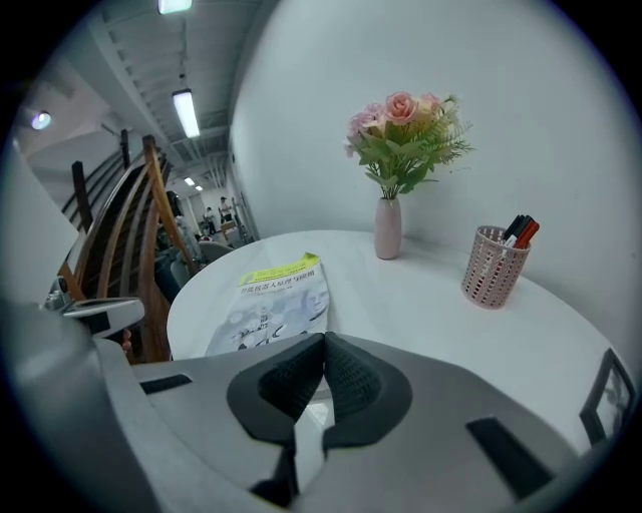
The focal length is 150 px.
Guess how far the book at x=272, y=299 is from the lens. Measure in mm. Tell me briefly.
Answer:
Approximately 246 mm.
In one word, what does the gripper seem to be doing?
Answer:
Grasping
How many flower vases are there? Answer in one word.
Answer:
One
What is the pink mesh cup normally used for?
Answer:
It is normally used for holding pens and markers.
